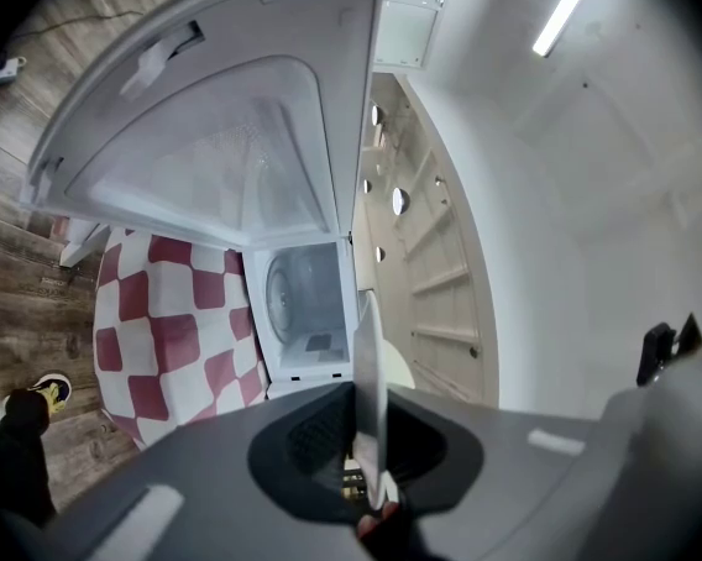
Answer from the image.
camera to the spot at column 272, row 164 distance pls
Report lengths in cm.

Close to 12.4 centimeters.

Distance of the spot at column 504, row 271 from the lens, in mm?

I'd estimate 1347 millimeters.

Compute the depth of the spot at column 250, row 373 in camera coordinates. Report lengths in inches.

Somewhere near 14.1 inches.

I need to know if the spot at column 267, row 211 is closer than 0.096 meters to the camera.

no

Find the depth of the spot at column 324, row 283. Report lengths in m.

That's 0.662 meters.

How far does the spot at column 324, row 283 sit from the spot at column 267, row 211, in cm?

Close to 45.4 centimeters.

